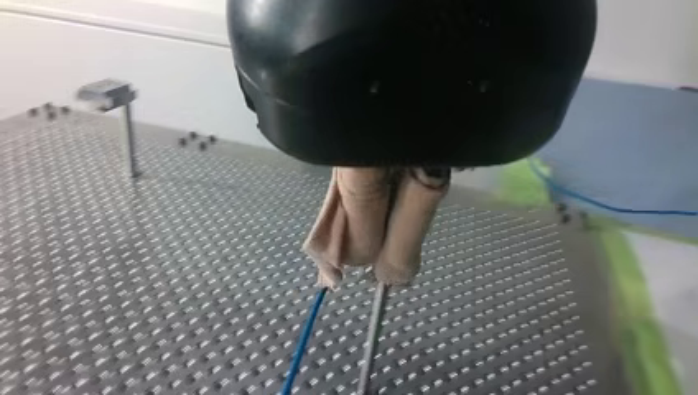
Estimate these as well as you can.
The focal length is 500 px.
For this image, determine the depth of the surface at x=315, y=341. No need to be exact.
40 centimeters
Tell me if the surface at x=124, y=320 is farther away than the surface at x=674, y=43.
No
For the surface at x=37, y=96 and the surface at x=18, y=320, whose distance to the camera is larger?
The surface at x=37, y=96
The surface at x=646, y=186: more than 30 centimeters from the lens or not?
Yes
What's the range from the camera to the surface at x=614, y=96? No need to be exact.
99 centimeters
What is the Euclidean distance between the surface at x=37, y=96 and the surface at x=614, y=96? No need to be exact.
137 centimeters
